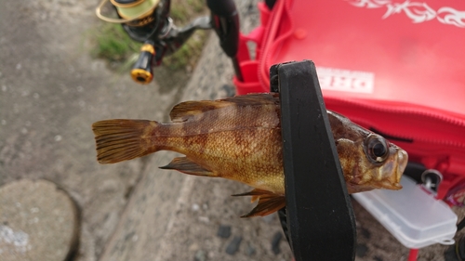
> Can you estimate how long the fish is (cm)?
17.8 centimeters.
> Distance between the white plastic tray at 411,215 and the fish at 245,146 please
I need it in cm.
15.5 centimeters.
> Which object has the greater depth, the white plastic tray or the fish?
The white plastic tray.
